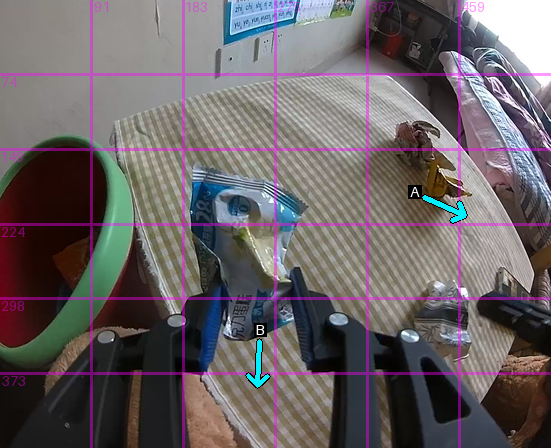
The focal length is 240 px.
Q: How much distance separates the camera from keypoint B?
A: 14.6 centimetres
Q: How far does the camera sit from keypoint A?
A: 26.4 centimetres
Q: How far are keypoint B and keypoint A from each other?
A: 32.8 centimetres
